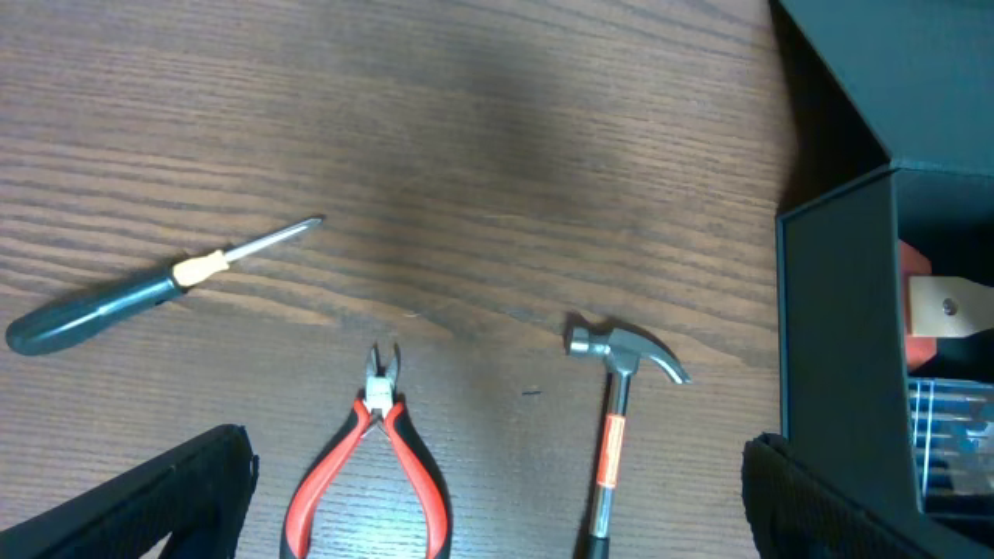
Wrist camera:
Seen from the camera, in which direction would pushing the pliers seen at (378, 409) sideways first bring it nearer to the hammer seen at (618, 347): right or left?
right

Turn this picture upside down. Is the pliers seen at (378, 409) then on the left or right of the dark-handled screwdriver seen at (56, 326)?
left

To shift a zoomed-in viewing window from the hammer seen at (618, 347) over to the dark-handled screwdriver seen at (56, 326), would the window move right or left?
left

